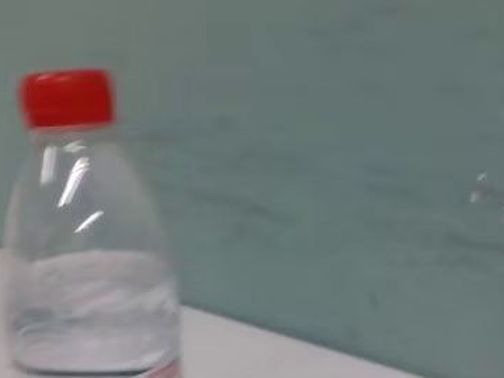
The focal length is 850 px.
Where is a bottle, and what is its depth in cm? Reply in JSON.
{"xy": [100, 353], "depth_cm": 30.2}
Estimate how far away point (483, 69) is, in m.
0.49
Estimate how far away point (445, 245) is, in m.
0.55
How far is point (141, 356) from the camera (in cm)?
30.8
